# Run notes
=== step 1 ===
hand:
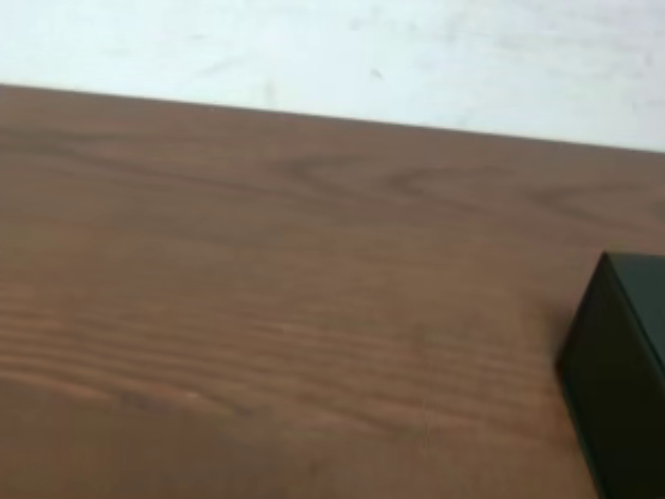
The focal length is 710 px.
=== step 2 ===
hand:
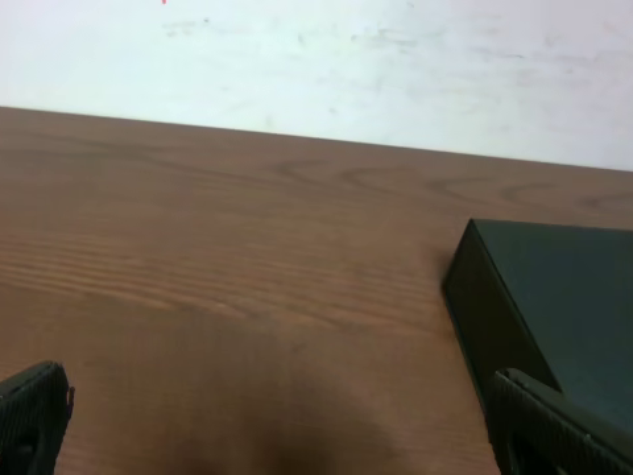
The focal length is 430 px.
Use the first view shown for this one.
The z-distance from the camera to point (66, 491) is thirty centimetres.
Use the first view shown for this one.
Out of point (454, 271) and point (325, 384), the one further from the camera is point (454, 271).
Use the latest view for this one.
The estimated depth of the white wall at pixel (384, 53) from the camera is fifty-six centimetres.
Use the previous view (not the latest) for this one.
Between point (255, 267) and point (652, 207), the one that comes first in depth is point (255, 267).
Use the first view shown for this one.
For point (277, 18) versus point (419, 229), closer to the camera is point (419, 229).
